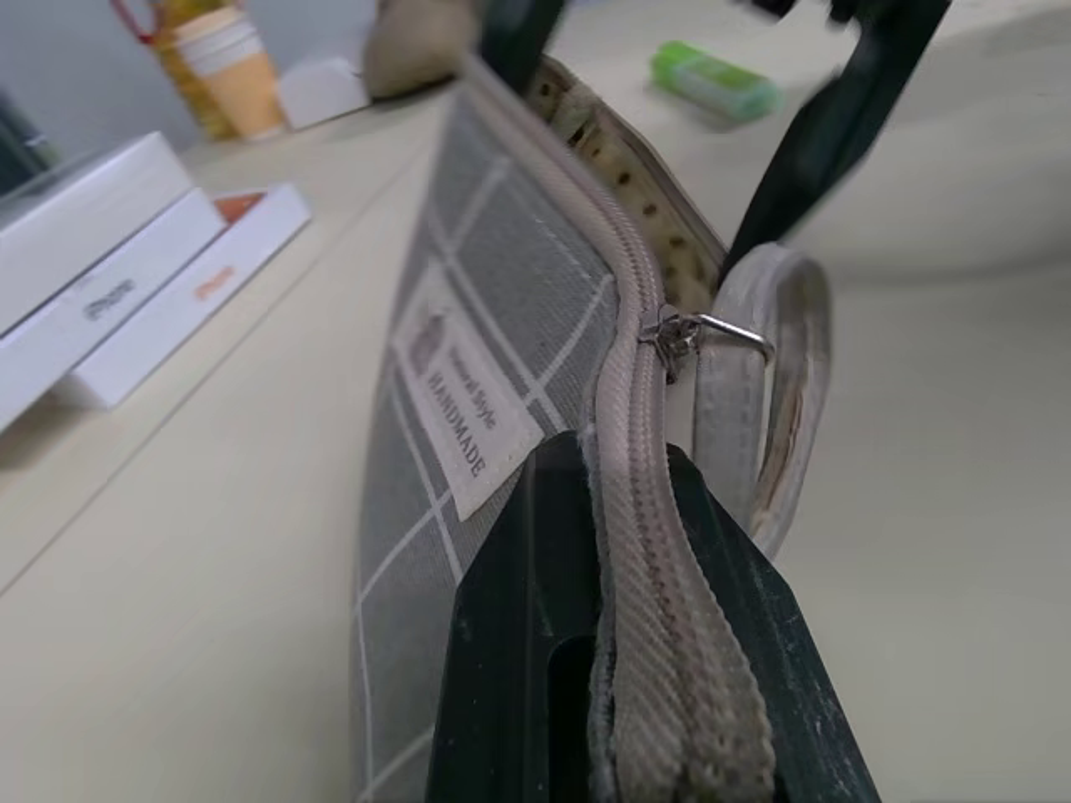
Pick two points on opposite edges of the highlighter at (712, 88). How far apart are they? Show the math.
Physical size ≈ 2.5 cm
Edge pixels: (704, 108), (724, 62)
Apparent size = √((724 − 704)² + (108 − 62)²) = 50 px
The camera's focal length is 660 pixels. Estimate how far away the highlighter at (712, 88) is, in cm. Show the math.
Distance from the camera = focal length × physical size ÷ apparent size = 660 × 2.5 ÷ 50 = 33.0 cm
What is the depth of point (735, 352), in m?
0.09
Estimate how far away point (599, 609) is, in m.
0.06
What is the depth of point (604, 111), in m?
0.15
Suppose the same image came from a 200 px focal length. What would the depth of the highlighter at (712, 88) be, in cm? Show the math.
Distance from the camera = focal length × physical size ÷ apparent size = 200 × 2.5 ÷ 50 = 10.0 cm
